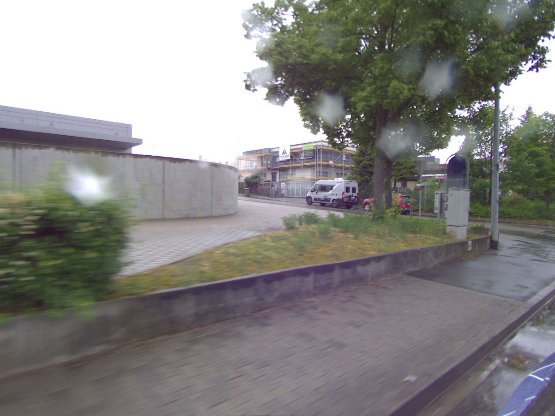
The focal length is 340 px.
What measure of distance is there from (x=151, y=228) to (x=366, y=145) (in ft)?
30.7

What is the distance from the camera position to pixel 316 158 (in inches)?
1911

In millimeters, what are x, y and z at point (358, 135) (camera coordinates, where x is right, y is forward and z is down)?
(3268, 14147, -2855)

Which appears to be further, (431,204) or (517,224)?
(431,204)

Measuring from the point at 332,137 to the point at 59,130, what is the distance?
24624 mm

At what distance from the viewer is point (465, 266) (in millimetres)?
7338

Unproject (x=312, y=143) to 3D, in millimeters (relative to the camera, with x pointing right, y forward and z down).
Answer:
(4832, 48102, -8654)

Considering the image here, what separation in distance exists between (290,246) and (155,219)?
8.10 m

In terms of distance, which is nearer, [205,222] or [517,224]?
[205,222]

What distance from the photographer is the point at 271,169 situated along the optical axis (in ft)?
184

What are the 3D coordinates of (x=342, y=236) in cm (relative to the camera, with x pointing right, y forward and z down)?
(131, 706, 57)

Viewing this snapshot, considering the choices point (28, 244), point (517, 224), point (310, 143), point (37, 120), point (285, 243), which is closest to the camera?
point (28, 244)

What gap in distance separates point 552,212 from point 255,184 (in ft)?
107

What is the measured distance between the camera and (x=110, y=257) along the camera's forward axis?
5253mm

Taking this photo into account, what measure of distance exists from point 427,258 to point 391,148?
7424 millimetres

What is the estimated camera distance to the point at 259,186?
160 ft

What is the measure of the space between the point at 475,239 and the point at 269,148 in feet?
157

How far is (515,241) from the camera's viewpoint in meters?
12.1

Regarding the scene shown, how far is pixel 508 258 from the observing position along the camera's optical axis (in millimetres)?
8815

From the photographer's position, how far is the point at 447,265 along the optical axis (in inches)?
293

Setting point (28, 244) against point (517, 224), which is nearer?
point (28, 244)

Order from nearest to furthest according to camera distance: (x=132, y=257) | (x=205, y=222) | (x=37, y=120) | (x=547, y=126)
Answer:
(x=132, y=257), (x=205, y=222), (x=547, y=126), (x=37, y=120)

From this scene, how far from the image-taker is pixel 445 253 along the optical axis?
7938 mm
